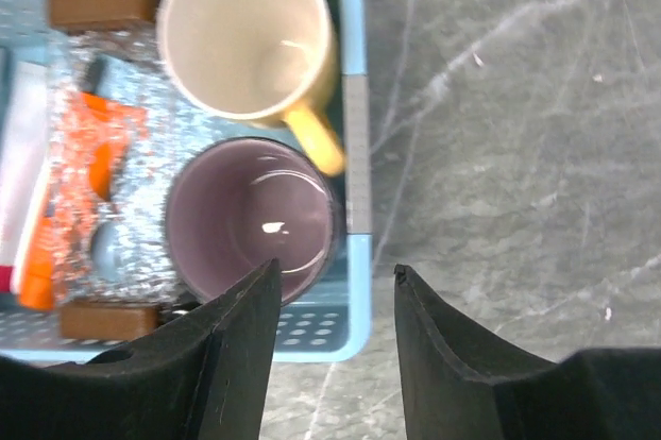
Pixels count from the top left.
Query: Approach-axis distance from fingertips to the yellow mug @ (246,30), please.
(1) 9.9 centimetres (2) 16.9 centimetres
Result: (2)
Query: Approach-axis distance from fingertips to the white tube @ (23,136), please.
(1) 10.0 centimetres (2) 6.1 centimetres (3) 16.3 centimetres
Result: (3)
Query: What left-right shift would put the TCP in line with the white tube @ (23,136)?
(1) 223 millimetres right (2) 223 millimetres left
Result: (2)
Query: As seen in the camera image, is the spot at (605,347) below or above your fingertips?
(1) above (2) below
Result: (2)
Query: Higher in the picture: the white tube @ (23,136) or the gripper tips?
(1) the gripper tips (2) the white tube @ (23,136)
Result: (2)
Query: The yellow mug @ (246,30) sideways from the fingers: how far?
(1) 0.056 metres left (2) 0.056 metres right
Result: (1)
